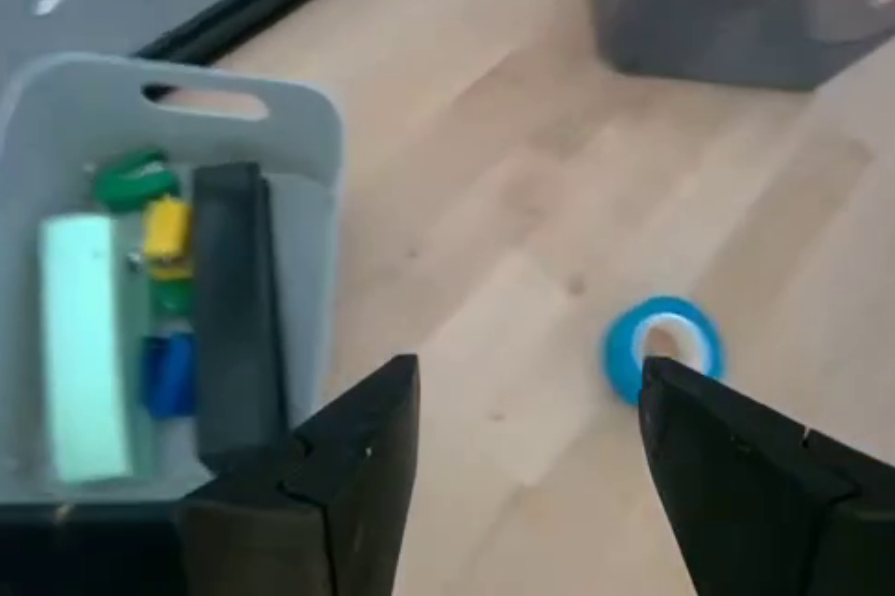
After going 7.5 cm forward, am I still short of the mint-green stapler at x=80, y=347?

yes

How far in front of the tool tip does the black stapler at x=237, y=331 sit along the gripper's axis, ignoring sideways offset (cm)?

13.0

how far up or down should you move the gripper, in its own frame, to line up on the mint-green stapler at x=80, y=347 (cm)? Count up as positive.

-5.8

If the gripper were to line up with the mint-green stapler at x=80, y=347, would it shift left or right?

left

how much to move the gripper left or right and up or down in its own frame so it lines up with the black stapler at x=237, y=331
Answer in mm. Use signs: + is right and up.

-109, -54

